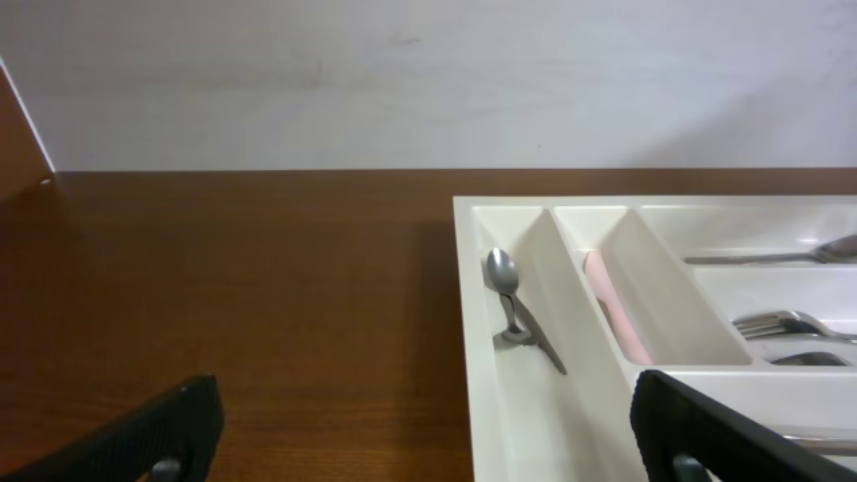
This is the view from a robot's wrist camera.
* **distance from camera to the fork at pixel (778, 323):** 0.329 meters
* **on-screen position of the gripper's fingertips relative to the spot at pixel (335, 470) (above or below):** above
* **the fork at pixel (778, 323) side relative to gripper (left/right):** right
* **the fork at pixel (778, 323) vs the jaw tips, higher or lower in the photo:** higher
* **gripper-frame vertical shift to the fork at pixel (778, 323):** down: 0.128 meters
